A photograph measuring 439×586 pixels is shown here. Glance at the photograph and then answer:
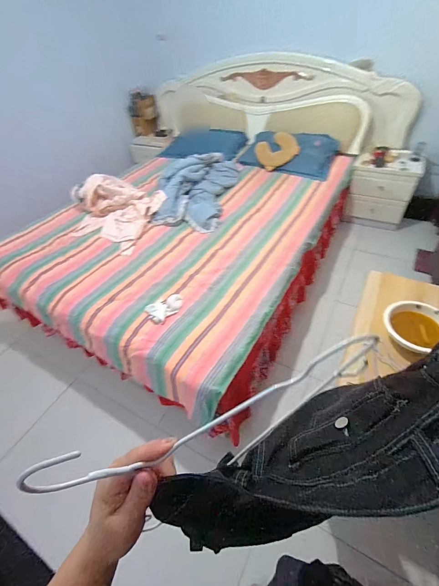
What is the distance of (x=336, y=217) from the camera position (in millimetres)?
2079

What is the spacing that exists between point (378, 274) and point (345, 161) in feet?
4.679

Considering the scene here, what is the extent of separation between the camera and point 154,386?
120.3 centimetres

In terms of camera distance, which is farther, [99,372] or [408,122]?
[408,122]

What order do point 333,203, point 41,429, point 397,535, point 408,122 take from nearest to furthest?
point 397,535
point 41,429
point 333,203
point 408,122

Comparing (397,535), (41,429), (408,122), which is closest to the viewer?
(397,535)

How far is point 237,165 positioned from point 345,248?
42.66 inches

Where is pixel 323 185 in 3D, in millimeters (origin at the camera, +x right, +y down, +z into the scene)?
(745, -772, 1966)

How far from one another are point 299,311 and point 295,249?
59.3 cm

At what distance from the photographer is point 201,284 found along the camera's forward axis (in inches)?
52.32

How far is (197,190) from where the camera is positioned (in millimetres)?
1876

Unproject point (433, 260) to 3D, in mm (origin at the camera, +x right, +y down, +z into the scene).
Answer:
(1378, -210, 1769)

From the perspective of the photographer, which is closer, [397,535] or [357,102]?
[397,535]

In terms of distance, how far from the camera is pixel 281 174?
7.125 ft

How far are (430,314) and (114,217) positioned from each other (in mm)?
1769

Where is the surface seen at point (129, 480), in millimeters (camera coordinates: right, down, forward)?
(-78, 162, 237)

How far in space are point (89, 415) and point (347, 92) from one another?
2.866 meters

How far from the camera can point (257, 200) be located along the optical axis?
6.434ft

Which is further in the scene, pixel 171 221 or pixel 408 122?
pixel 408 122

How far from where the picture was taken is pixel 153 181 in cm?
223.0

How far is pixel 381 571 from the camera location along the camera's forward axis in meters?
0.977

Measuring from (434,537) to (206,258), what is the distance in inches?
56.62

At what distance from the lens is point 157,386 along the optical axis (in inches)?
46.45
